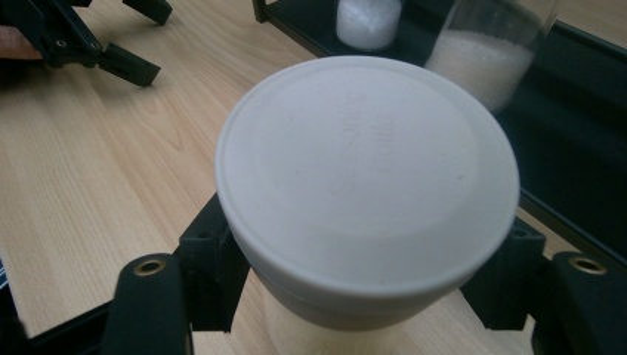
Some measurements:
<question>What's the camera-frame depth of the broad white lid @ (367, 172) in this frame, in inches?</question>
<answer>2.5 inches.</answer>
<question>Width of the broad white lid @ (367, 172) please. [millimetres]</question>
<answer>60 millimetres.</answer>
